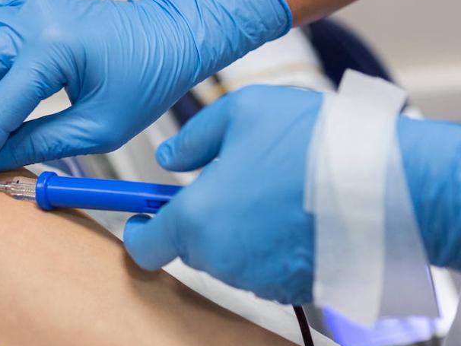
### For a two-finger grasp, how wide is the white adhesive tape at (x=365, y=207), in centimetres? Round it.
About 5 cm.

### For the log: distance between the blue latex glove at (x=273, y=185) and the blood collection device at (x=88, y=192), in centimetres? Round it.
About 11 cm.

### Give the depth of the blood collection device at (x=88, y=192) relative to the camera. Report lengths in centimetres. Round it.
About 62 cm.

